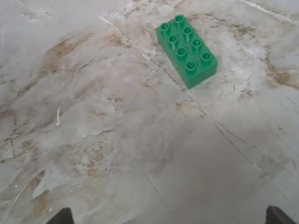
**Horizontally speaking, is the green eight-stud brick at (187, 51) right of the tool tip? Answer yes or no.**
Yes

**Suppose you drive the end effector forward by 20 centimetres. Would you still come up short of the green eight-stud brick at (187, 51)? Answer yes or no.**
No

